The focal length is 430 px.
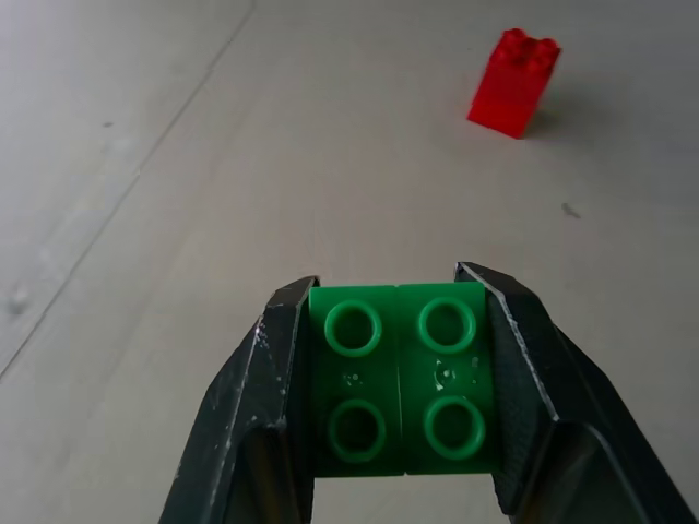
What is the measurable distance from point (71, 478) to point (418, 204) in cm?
18.2

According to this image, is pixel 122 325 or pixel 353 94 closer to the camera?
pixel 122 325

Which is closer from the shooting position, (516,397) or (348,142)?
(516,397)

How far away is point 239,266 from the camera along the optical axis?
0.642ft

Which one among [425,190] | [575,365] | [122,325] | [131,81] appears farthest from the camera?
[131,81]

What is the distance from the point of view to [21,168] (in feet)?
0.72

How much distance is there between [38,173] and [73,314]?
88mm

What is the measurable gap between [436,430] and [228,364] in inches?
1.43

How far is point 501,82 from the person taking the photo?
21.6cm

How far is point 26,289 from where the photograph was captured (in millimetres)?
190

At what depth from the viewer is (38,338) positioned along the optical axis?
0.588 feet

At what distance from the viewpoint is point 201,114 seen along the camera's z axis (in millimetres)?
241

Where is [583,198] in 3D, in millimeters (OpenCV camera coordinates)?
(118, -33, 214)

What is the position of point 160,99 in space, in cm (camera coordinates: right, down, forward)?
(-10.9, -9.5, 24.6)

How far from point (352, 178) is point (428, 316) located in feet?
0.50

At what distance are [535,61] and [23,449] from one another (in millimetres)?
275

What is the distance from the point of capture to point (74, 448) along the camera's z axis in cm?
15.9

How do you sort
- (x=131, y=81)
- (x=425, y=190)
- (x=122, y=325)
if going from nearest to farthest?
(x=122, y=325)
(x=425, y=190)
(x=131, y=81)

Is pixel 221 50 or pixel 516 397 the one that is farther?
pixel 221 50

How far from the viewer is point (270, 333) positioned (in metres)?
0.07

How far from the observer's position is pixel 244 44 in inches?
10.63

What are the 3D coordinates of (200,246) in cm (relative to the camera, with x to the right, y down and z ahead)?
(-7.0, -0.8, 20.1)

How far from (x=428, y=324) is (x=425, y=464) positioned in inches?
0.93
